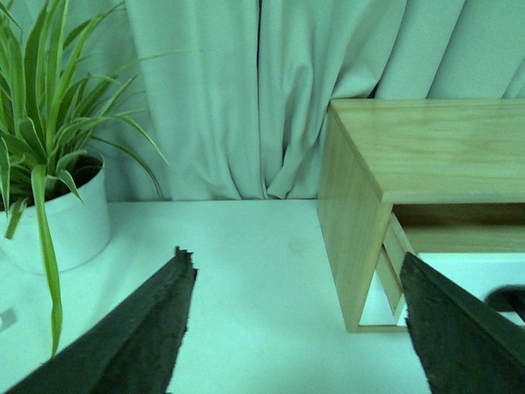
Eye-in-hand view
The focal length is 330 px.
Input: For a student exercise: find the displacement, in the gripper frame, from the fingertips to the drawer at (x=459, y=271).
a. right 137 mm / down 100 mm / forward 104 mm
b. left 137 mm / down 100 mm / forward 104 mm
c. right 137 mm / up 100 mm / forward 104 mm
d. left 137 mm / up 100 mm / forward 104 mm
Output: a
